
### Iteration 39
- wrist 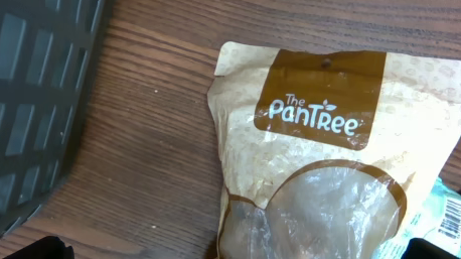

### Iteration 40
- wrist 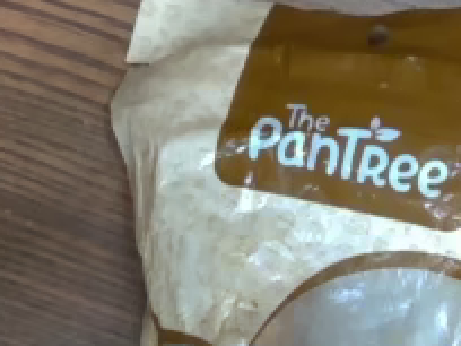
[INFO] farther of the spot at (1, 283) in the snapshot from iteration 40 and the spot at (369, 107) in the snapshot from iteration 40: the spot at (1, 283) in the snapshot from iteration 40
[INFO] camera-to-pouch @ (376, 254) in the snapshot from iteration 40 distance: 0.204 meters
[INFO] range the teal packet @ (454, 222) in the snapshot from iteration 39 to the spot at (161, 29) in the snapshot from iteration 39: 0.246 meters
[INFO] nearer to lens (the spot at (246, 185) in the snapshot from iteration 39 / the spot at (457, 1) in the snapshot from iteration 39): the spot at (246, 185) in the snapshot from iteration 39
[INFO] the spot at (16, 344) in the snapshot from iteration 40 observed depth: 0.247 meters
